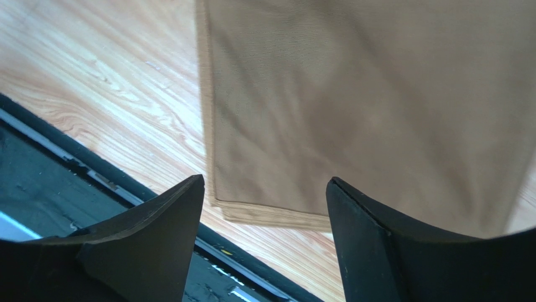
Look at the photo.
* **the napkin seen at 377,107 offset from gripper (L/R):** right 8.6 cm
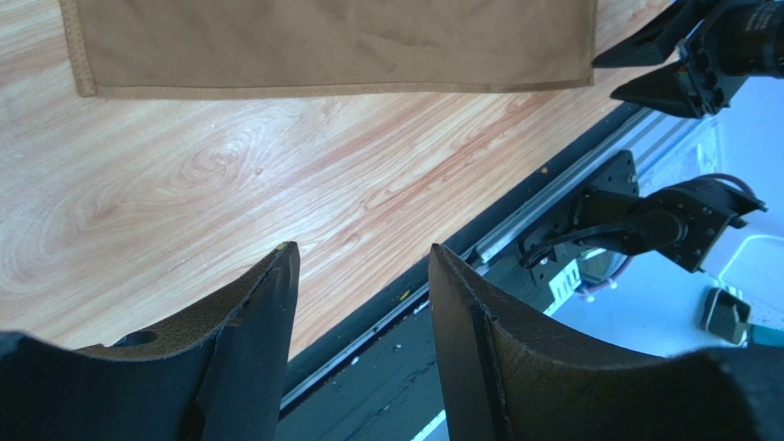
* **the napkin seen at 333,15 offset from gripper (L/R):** left 2.5 cm
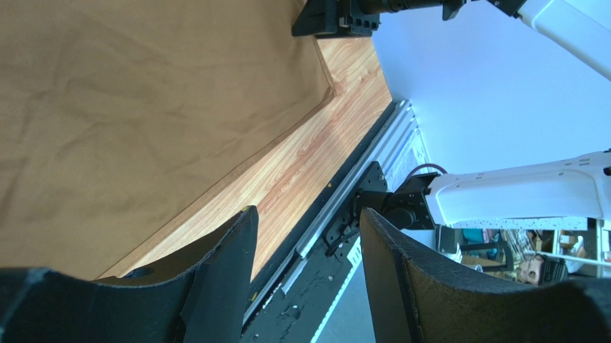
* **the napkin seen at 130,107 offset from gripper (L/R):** left 16.9 cm
